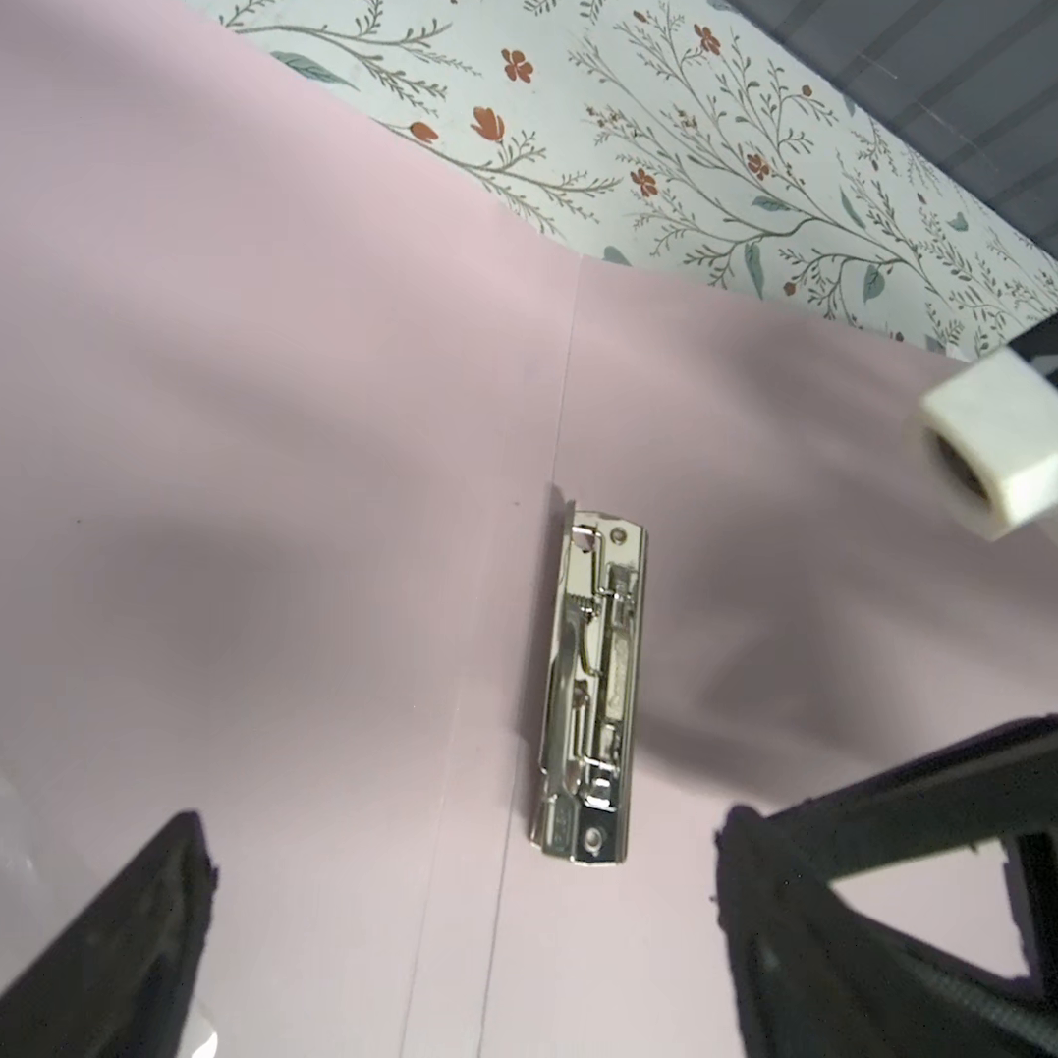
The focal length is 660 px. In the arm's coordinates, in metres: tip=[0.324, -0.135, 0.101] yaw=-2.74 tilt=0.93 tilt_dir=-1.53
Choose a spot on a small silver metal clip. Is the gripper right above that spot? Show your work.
Small silver metal clip: pixel (595, 697)
Spot straight below the gripper: (307, 808)
Offset right in the picture ≈ 0.085 m
Offset up in the picture ≈ 0.027 m
Picture right, in the arm's axes = (cos(yaw), sin(yaw)) = (cos(-2.74), sin(-2.74)) = (-0.920, -0.391)
Picture up, in the arm's axes = (-sin(yaw), cos(yaw)) = (0.391, -0.920)
Move = offset right * picture right + offset up * picture up = 0.085 * (-0.920, -0.391) + 0.027 * (0.391, -0.920) = (-0.068, -0.058) m
Target = tip + move = (0.324, -0.135) + (-0.068, -0.058) = (0.256, -0.193) m
Length of the move = sqrt((-0.068)^2 + (-0.058)^2) = 0.089 m
Lined up (within 0.02 m)? 0.089 >= 0.02, so no
